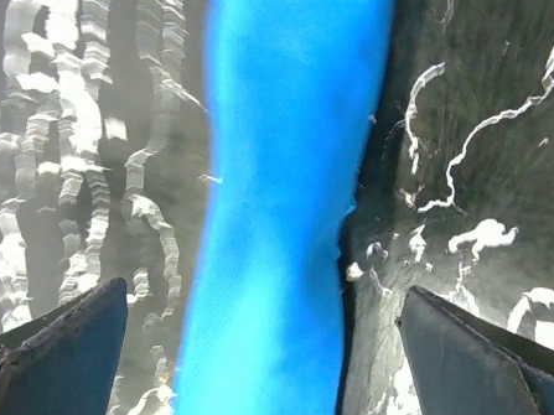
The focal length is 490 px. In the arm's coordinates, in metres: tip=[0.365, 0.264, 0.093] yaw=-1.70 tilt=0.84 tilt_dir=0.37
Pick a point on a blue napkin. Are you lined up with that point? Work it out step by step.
Blue napkin: at (299, 29)
Spot straight below the gripper: (307, 270)
Error right in the image ≈ 0.000 m
Error up in the image ≈ 0.085 m
Image right, in the arm's axes = (cos(yaw), sin(yaw)) = (cos(-1.70), sin(-1.70)) = (-0.129, -0.992)
Image up, in the arm's axes = (-sin(yaw), cos(yaw)) = (0.992, -0.129)
Move = error right × image right + error up × image up = 0.000 × (-0.129, -0.992) + 0.085 × (0.992, -0.129) = (0.084, -0.011) m
Target = tip + move = (0.365, 0.264) + (0.084, -0.011) = (0.449, 0.253) m
Distance to move = √(0.084² + (-0.011)²) = 0.085 m
Lined up (within 0.02 m)? 0.085 ≥ 0.02, so no
